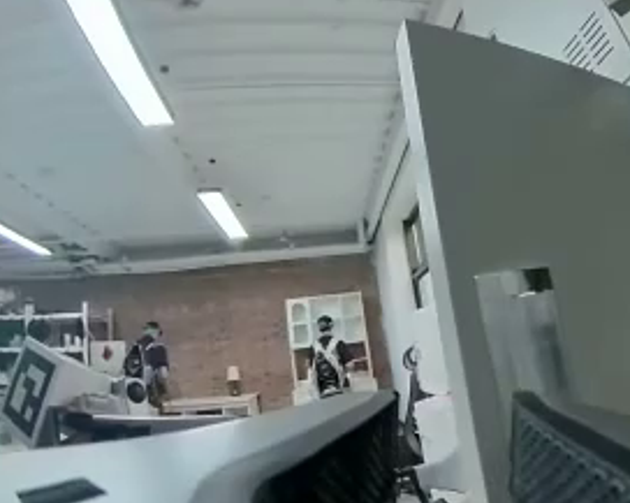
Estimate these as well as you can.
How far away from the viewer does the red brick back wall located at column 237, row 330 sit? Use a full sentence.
Along the camera's viewing axis, the red brick back wall located at column 237, row 330 is 4.91 metres out.
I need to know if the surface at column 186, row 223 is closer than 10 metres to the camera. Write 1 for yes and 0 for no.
1
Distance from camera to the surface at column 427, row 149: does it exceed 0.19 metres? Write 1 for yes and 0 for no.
0
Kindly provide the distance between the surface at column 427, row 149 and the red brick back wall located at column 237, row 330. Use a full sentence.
distance from the surface at column 427, row 149 to the red brick back wall located at column 237, row 330 is roughly 5.00 metres
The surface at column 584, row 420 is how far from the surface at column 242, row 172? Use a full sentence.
The Euclidean distance from the surface at column 242, row 172 to the surface at column 584, row 420 measures 3.59 metres.
